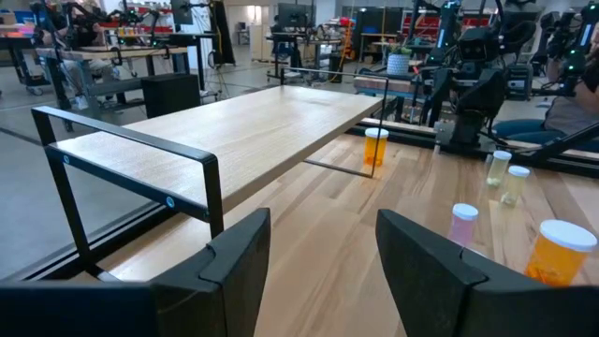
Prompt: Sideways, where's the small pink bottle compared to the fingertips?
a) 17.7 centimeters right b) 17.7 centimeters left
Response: a

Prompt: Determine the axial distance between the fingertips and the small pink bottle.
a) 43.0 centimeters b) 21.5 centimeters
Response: b

